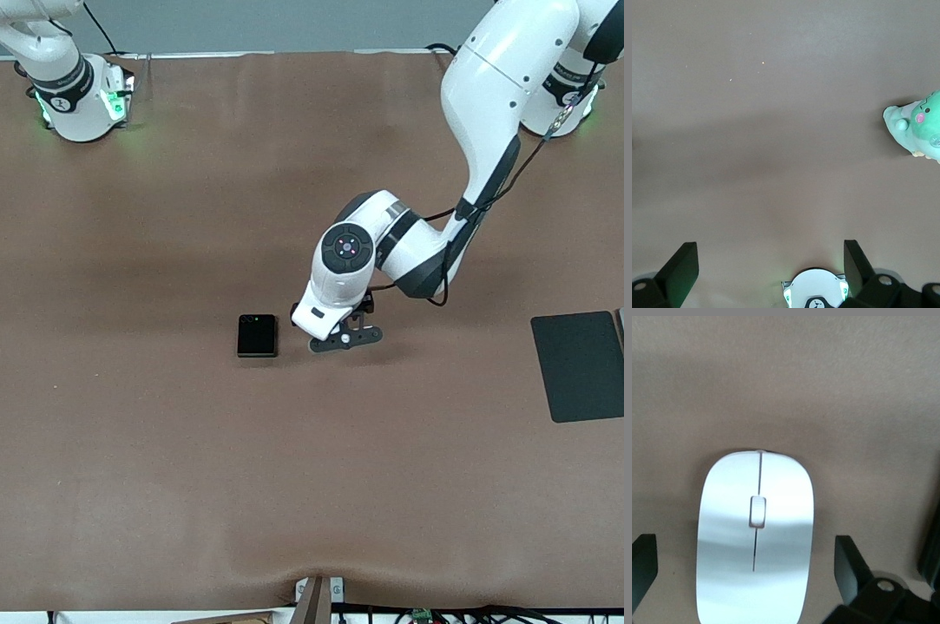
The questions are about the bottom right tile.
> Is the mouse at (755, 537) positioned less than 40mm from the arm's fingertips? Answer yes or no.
yes
